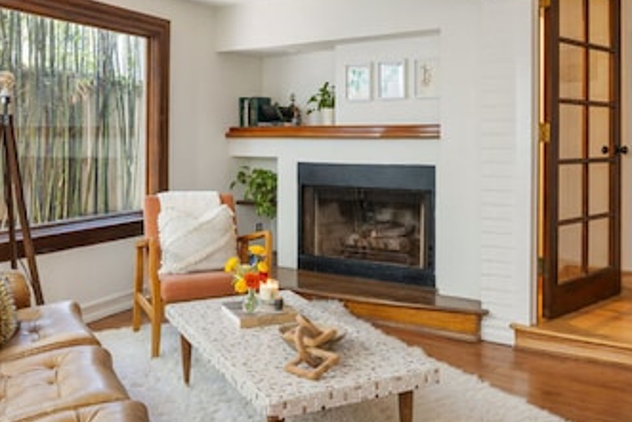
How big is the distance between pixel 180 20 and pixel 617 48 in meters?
3.29

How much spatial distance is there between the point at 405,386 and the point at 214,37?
373 cm

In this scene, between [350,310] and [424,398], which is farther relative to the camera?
[350,310]

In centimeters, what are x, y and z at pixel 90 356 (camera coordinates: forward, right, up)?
(242, -83, -52)

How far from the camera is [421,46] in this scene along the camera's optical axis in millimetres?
4402

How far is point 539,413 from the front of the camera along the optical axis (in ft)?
9.19

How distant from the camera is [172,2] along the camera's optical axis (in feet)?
15.6

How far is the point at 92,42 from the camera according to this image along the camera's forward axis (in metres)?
4.37

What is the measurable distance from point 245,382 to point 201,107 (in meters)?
3.28

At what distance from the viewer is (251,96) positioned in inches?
220

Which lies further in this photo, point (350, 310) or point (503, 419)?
point (350, 310)

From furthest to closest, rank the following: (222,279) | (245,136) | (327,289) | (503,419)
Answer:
1. (245,136)
2. (327,289)
3. (222,279)
4. (503,419)

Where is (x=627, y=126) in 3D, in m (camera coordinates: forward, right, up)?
(4.61, 2.37, 0.64)

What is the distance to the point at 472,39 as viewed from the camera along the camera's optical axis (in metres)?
3.84

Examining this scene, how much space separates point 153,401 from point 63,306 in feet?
2.00

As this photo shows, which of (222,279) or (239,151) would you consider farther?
(239,151)

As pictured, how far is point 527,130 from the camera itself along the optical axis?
11.8 feet

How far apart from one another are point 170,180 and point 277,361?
2816 millimetres

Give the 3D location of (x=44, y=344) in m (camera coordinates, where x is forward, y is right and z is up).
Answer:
(2.51, -1.03, -0.50)

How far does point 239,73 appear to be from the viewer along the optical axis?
5456 millimetres

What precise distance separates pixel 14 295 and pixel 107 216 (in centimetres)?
173

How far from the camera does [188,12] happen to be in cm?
491

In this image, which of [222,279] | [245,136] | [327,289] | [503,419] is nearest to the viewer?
[503,419]
